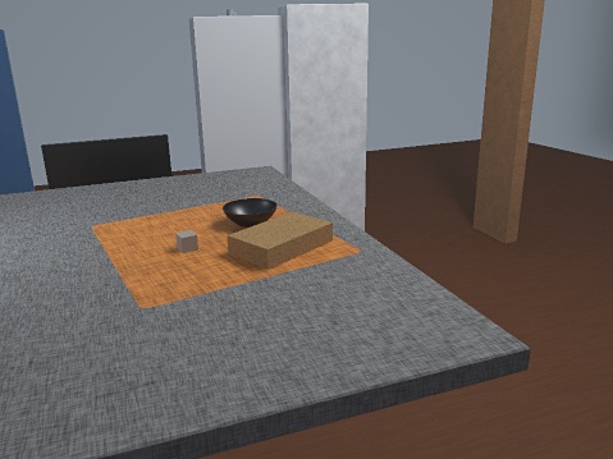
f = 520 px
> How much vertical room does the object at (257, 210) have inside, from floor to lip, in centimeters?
Approximately 3 centimeters
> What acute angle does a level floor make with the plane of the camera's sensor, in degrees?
Approximately 70°
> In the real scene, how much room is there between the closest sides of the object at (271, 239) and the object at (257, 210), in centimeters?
Approximately 3 centimeters
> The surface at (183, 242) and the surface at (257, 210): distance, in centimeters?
Approximately 20 centimeters
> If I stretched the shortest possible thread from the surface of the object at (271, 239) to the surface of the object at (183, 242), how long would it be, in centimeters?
Approximately 6 centimeters
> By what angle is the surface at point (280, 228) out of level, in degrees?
Approximately 0°
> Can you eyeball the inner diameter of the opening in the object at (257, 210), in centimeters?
Approximately 10 centimeters
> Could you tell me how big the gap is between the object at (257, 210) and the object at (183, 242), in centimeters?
Approximately 9 centimeters
